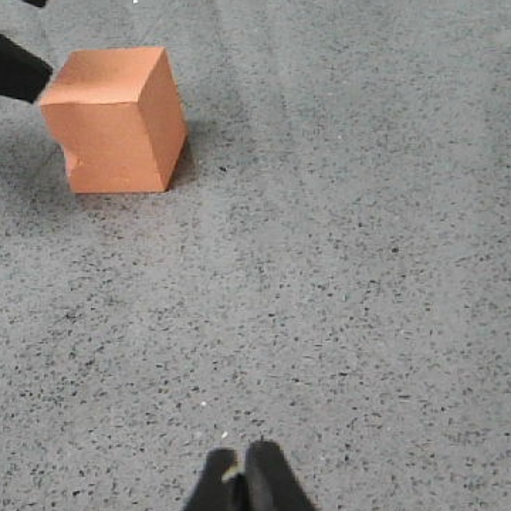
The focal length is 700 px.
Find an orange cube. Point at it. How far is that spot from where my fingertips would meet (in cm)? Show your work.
Where the fingertips would meet: at (258, 500), depth ≈ 11.7 cm
Orange cube: at (111, 108), depth ≈ 38.0 cm
Forward = object depth - fingertip depth = 38.0 - 11.7 = 26.3 cm
Right of the fingertips ≈ -7.3 cm
Down from the fingertips ≈ -14.0 cm
Straight-line distance = √(forward² + right² + down²) = √(26.3² + (-7.3)² + (-14.0)²) = 30.7 cm
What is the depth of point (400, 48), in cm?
49.0
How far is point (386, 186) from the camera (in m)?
0.39
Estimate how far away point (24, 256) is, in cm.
39.8
